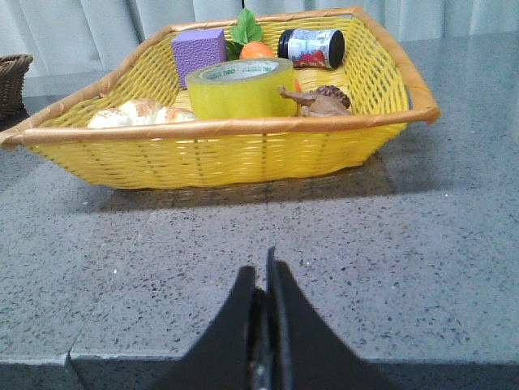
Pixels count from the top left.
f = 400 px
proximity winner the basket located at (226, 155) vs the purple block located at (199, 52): The basket
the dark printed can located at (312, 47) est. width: 5 cm
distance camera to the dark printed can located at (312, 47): 52 cm
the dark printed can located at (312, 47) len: 9 cm
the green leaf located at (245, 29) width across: 4 cm
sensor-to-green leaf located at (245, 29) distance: 56 cm
